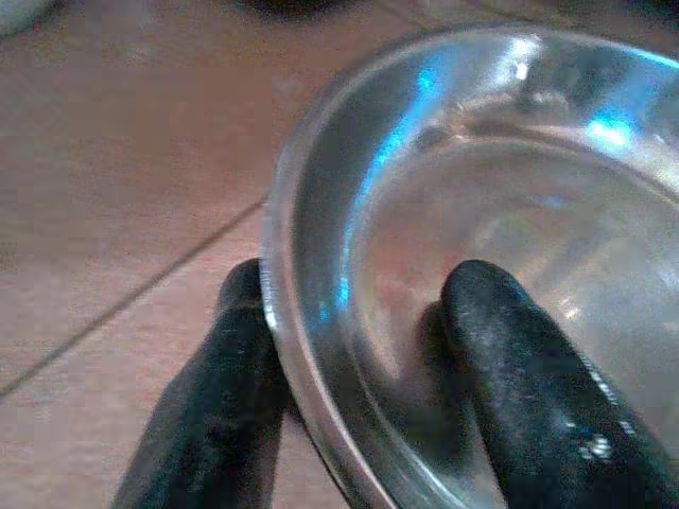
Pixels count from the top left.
[request] What is the depth value of the spot at (10,151)? Reply in plain English.
[reply] The camera is 12.3 cm from the spot at (10,151).
[request] Which sits in front relative to the camera, the spot at (458,351) or the spot at (222,136)? Reply in plain English.
[reply] It's the spot at (458,351).
[request] how far apart the spot at (33,65) and the spot at (10,151)
Reply in plain English.
[reply] They're about 3.8 cm apart.
[request] How much more distant than the spot at (82,469) is the spot at (254,126)? Reply in plain English.
[reply] The spot at (254,126) is farther by 5.0 cm.
[request] The spot at (33,65) — depth? Reply in plain English.
[reply] Roughly 14.1 cm from the viewpoint.
